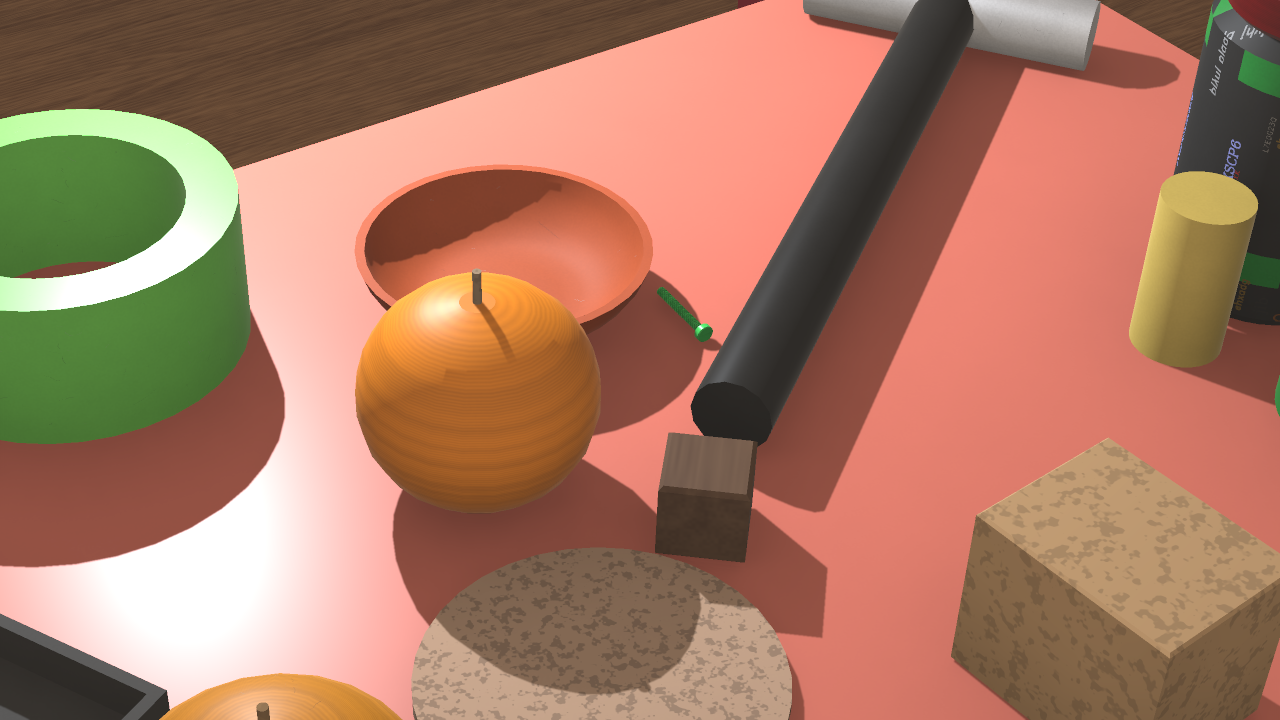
Input: Give the depth of the bowl at (509,237) relative to the camera. Measure in cm. Leave out the unit.
Output: 69.1
Input: How far is the bolt at (699,328) from me, looking through this camera? Measure in cm. Leave out the unit.
Output: 65.6
Input: Is the box at (1117,598) nearer to the camera than the hammer at (865,185), or the other way round?
Output: box
